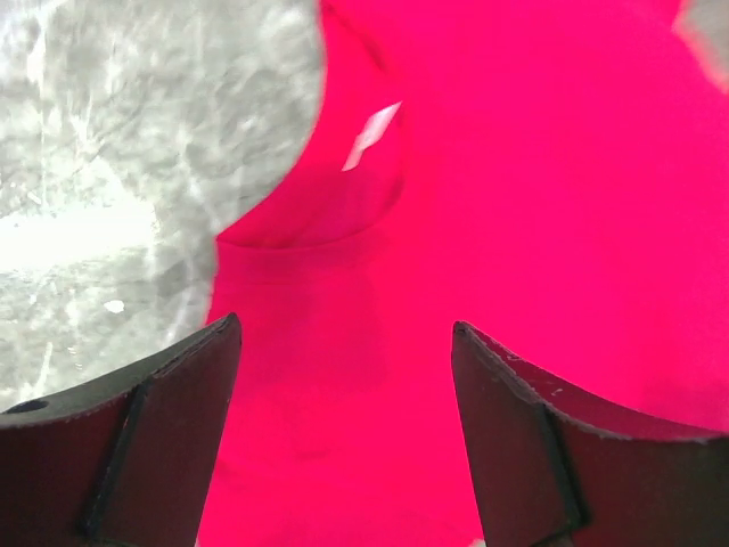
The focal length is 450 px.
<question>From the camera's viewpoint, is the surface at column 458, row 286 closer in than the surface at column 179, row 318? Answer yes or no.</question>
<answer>No.</answer>
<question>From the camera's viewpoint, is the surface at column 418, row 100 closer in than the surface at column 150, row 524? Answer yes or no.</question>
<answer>No.</answer>
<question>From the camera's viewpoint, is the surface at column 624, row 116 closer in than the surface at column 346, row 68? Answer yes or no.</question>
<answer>No.</answer>
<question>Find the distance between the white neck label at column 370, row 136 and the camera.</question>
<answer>Seen from the camera, the white neck label at column 370, row 136 lies at a depth of 263 mm.</answer>
